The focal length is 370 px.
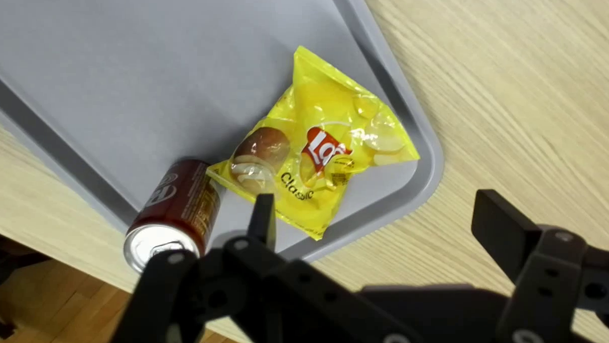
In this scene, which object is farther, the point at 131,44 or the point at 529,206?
the point at 529,206

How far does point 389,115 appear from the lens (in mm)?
276

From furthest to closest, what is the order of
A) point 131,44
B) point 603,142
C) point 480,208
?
point 603,142
point 131,44
point 480,208

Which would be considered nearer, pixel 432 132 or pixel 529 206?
pixel 432 132

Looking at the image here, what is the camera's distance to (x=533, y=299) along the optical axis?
8.0cm

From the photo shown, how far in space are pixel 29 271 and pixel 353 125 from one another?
1.53 meters

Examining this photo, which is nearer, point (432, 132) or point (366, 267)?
point (432, 132)

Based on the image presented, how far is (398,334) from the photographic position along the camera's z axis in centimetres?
7.1

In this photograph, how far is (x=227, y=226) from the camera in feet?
1.26

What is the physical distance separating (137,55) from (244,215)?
177 millimetres

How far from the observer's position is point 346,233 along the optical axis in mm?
372

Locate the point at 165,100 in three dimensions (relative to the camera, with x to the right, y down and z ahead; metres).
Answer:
(-0.120, -0.061, 0.317)

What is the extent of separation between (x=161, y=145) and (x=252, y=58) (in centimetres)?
11.8

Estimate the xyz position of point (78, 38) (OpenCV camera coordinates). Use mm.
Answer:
(-180, -106, 292)

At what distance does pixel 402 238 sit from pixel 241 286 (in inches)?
12.44

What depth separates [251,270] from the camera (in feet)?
0.33

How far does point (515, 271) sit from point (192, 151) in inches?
11.06

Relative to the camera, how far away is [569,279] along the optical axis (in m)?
0.09

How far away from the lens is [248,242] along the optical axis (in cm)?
11.3

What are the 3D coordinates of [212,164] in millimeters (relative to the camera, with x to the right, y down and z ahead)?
(-86, -6, 347)

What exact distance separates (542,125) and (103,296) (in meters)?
1.54

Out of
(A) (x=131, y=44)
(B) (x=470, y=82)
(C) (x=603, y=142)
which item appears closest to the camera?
(A) (x=131, y=44)

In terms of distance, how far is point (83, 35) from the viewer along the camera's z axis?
291mm
